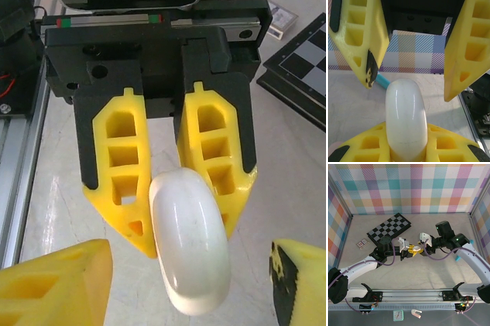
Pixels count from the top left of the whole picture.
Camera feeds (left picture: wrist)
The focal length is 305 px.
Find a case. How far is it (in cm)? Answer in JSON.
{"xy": [190, 242], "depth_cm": 9.3}
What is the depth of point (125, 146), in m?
0.112
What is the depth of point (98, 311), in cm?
8.9
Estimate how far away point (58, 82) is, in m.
0.140
